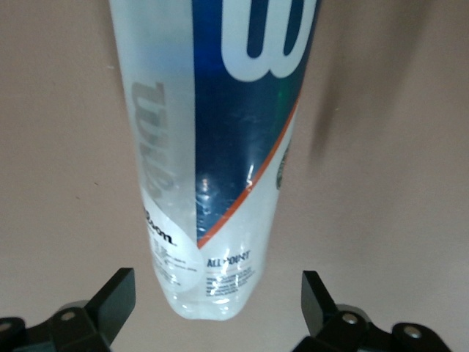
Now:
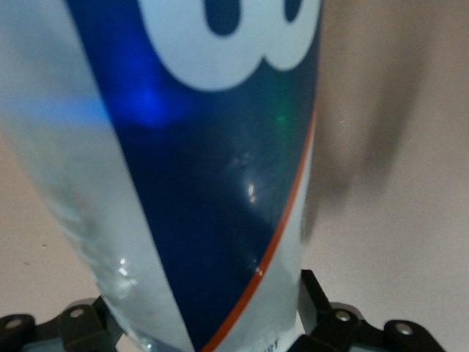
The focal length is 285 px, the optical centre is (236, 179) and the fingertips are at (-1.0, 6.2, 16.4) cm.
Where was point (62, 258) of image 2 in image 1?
[107, 196]
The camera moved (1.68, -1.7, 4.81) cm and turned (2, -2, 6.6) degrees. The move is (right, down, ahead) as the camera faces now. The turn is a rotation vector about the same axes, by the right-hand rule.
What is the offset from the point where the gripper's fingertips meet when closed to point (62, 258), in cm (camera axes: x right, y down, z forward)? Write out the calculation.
Match in image 1: (107, 196)
Lens distortion: small
With the camera's turn undone = (107, 196) rotated by (-2, 2, -6.6) degrees = (122, 220)
Parallax in x = 122 − 62 = 60 px
Pixels from centre = 122 − 236 = -114 px
Depth = (focal length × move right − pixels from centre × move ahead) ÷ parallax = (285 × 1.68 − (-114) × 4.81) ÷ 60 = (478.8 − (-548.34)) ÷ 60 = 1027.14 ÷ 60 = 17.1 cm
Right of the camera = (x − centre x) × depth ÷ focal length = (62 − 236) × 17.1 ÷ 285 = -10.4 cm
Down from the camera = (y − centre y) × depth ÷ focal length = (258 − 179) × 17.1 ÷ 285 = 4.7 cm
Offset = (right, down, depth) − fingertips = (-10.4, 4.7, 17.1) − (-1.0, 6.2, 16.4) = (-9.4, -1.5, 0.7) cm
Would the fingertips close on that exact spot? no
